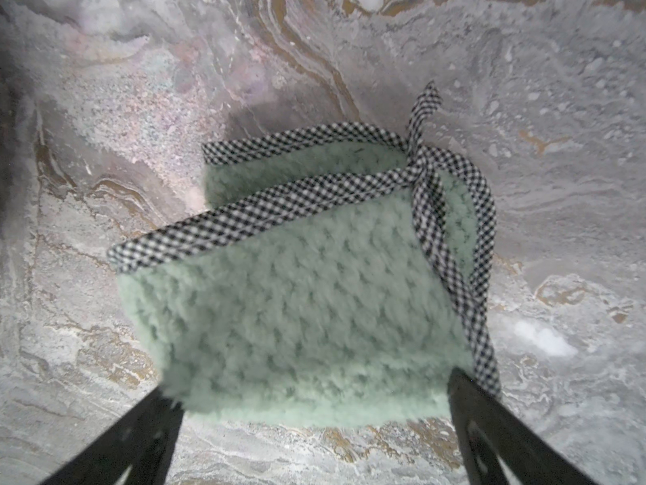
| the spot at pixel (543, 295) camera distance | 13.6cm. |
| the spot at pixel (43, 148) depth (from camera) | 15.0cm. |
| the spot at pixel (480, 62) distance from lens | 11.3cm. |
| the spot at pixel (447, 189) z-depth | 12.0cm. |
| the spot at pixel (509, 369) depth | 14.9cm. |
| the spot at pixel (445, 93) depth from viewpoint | 11.8cm. |
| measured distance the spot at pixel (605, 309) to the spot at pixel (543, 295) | 2.9cm. |
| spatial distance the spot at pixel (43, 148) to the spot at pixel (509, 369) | 28.3cm. |
